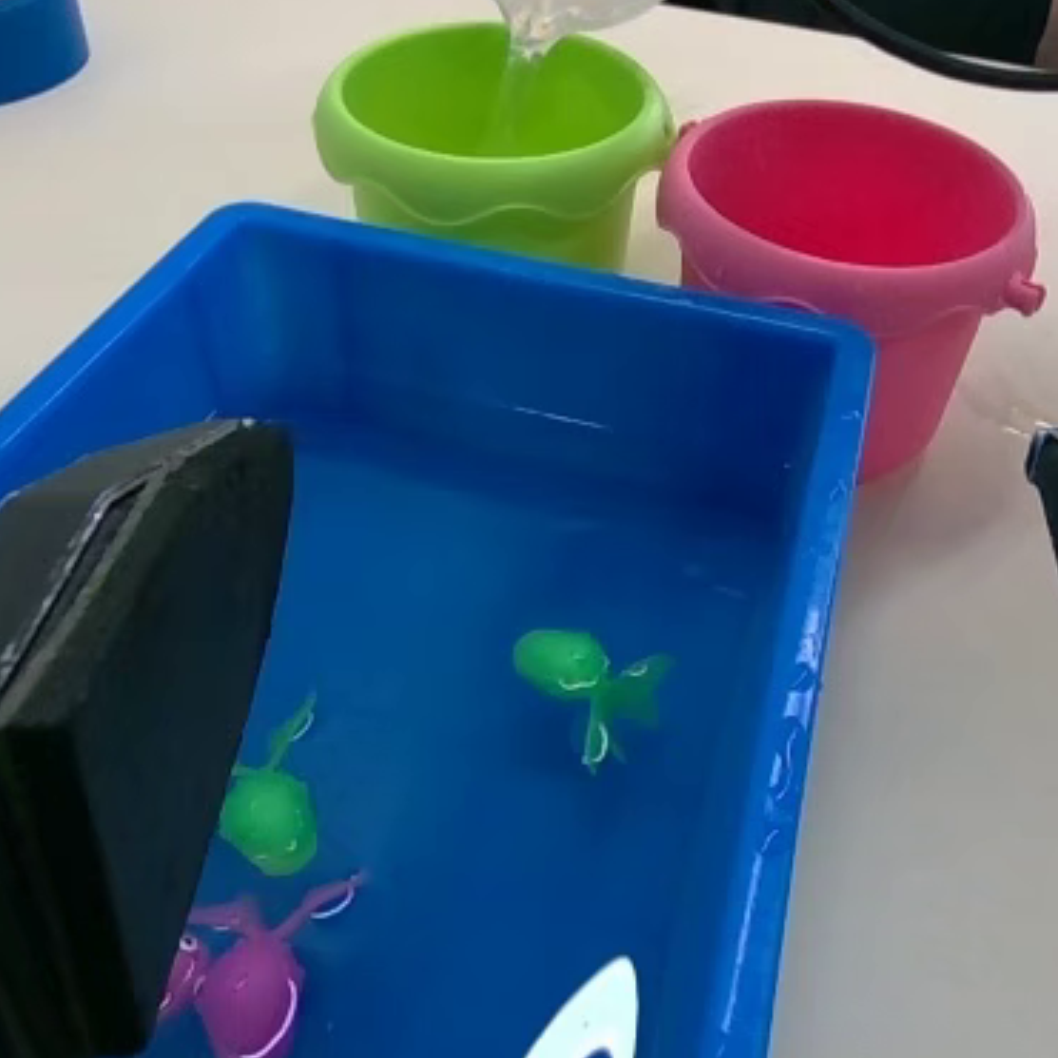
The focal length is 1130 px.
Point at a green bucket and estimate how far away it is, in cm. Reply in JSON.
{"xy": [412, 112], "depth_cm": 40.7}
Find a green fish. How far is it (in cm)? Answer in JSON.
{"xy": [563, 663], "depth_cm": 27.0}
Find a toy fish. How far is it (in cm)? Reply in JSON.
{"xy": [246, 990], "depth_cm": 20.9}
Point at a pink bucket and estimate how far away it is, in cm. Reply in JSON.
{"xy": [868, 215], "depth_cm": 39.4}
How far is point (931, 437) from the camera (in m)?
0.365
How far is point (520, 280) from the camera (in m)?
0.311
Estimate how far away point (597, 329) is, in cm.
31.0
